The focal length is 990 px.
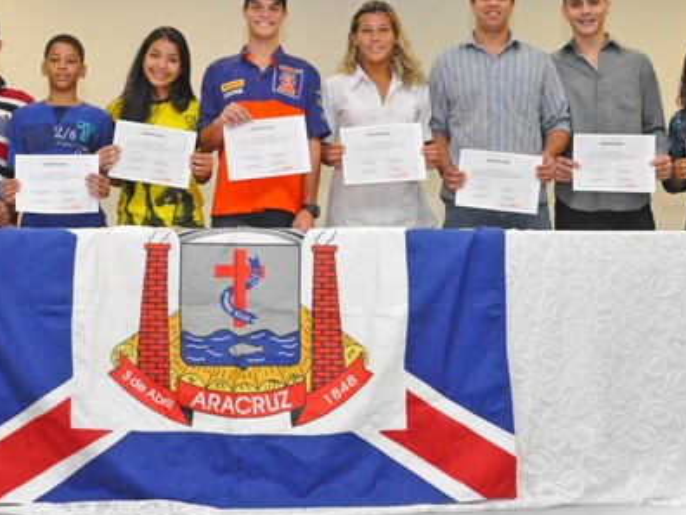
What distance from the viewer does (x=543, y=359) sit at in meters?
2.85

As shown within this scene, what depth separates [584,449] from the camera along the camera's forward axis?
284 centimetres

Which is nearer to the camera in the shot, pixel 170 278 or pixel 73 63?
pixel 170 278

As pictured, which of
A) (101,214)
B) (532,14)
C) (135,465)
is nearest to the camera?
(135,465)

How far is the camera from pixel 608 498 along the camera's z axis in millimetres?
2844

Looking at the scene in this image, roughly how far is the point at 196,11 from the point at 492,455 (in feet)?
10.9

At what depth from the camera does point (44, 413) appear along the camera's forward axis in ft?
8.87

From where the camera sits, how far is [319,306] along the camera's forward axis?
9.16 feet

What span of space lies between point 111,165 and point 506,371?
4.57ft

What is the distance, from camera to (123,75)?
17.2 ft

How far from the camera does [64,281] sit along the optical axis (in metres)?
2.75

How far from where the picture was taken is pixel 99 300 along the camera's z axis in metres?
2.75

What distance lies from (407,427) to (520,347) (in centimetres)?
39

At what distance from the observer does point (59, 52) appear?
11.4 ft

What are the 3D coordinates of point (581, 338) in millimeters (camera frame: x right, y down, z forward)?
(675, 231, 2856)

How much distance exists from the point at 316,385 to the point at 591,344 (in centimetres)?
79

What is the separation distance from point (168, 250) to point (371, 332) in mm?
618

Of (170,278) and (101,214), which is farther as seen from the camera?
(101,214)

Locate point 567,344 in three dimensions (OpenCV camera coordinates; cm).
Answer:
(64, 25, 286)

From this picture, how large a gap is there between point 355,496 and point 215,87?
151 cm

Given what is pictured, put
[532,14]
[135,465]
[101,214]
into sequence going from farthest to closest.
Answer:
[532,14]
[101,214]
[135,465]

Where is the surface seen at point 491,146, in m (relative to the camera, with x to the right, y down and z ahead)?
(0.51, -0.39, 3.46)
